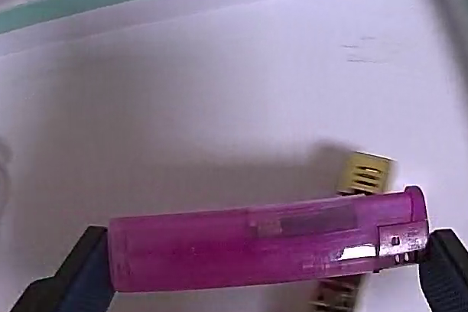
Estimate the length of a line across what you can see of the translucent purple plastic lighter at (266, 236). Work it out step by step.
True span ≈ 1.9 cm
Endpoints: (263, 206), (271, 283)
Span in the image = √((271 − 263)² + (283 − 206)²) = 77 px
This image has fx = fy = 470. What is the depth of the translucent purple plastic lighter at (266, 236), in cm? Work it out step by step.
Depth = focal length × true span ÷ span in the image = 470 × 1.9 ÷ 77 = 11.6 cm
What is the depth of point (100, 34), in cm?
22.0
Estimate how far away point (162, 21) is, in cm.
21.7
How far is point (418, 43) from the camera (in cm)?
19.4
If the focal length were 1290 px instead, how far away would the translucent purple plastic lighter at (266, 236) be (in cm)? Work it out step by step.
Depth = focal length × true span ÷ span in the image = 1290 × 1.9 ÷ 77 = 31.8 cm
